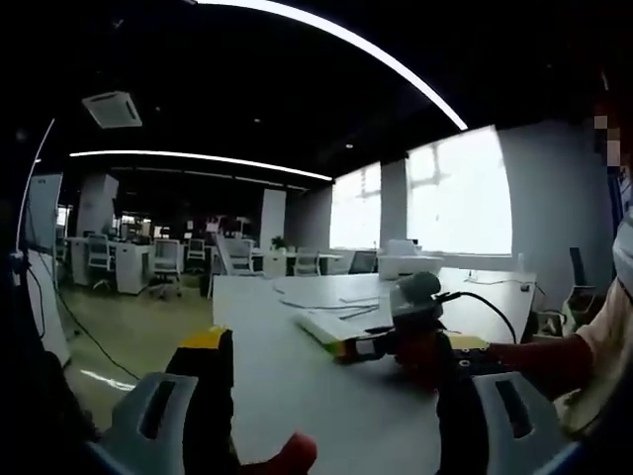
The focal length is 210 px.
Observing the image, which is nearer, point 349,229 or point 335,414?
point 335,414

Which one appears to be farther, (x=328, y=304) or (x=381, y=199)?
(x=381, y=199)

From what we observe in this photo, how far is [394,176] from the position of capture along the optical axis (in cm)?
358.2

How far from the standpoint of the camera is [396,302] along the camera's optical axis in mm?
269

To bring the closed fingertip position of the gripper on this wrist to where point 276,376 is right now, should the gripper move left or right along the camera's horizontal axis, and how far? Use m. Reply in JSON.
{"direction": "left", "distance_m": 0.077}

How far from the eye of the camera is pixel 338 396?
8.32 inches

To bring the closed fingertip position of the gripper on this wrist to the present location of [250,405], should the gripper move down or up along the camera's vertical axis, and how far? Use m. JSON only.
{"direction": "down", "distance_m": 0.148}

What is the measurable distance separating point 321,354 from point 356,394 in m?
0.13

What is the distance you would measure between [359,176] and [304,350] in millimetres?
4501

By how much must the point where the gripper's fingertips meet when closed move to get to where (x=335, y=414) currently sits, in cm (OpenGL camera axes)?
(0.9, -15.3, -5.1)

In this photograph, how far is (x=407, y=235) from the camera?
328.4 cm

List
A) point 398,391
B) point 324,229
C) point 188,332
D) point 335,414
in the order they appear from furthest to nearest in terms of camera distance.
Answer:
point 324,229
point 188,332
point 398,391
point 335,414

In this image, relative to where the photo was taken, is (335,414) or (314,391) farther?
(314,391)

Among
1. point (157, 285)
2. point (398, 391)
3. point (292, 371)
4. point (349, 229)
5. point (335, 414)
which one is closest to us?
point (335, 414)

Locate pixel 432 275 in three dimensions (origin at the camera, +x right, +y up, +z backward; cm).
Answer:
(13.9, -5.2, -25.5)

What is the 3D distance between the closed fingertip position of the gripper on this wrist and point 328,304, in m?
0.59

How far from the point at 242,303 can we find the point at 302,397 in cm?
46.6

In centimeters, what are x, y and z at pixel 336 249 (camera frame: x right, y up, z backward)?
(14.8, -29.4, -494.1)

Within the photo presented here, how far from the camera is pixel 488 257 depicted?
6.969ft

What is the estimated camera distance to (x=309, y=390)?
222mm

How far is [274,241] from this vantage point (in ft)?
13.06

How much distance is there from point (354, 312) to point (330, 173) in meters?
4.66

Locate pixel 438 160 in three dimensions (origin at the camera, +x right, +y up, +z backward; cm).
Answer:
(173.0, 122.6, -284.5)

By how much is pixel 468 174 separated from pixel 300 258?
3025 mm

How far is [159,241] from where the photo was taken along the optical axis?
8.317ft

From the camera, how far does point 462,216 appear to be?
2524 mm

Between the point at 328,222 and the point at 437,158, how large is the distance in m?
3.13
